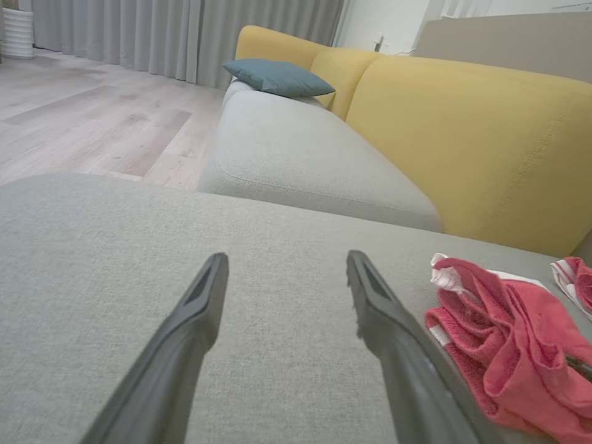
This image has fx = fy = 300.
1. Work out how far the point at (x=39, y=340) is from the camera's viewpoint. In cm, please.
I'd estimate 17.8 cm.
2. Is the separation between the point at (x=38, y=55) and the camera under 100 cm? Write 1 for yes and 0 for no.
0
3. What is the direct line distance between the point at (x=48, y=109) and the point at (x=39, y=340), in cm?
About 191.5 cm apart.
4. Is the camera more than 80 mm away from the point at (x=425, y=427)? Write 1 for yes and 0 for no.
0
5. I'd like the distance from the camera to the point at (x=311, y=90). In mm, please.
The point at (x=311, y=90) sits about 1669 mm away.
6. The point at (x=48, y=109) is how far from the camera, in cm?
Depth: 154.4 cm.
